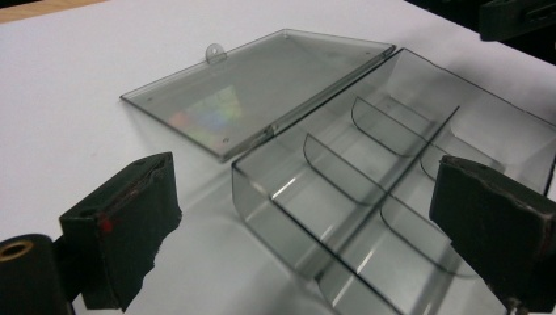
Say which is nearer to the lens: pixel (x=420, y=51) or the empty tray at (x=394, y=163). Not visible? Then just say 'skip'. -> the empty tray at (x=394, y=163)
